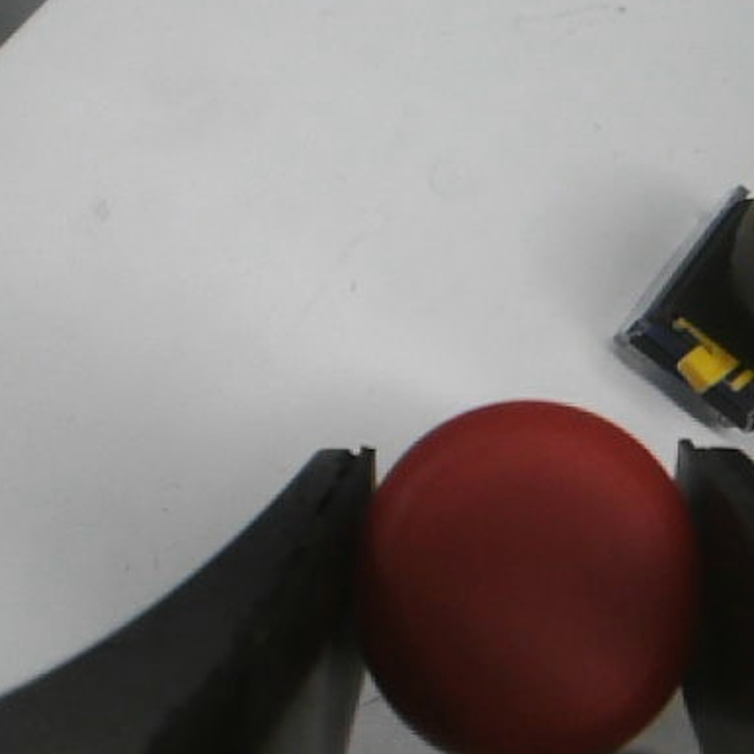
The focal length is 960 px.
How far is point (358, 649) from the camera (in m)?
0.111
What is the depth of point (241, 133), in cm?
18.8
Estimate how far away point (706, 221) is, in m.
0.199
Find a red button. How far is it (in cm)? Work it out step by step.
Pixel: (530, 565)
Opposite edges: (360, 586), (696, 586)
Span in pixels = 696 - 360 = 336 px
Physical span ≈ 3.7 cm
Depth = focal length · physical span / span in pixels = 960 · 3.7 / 336 = 10.6 cm
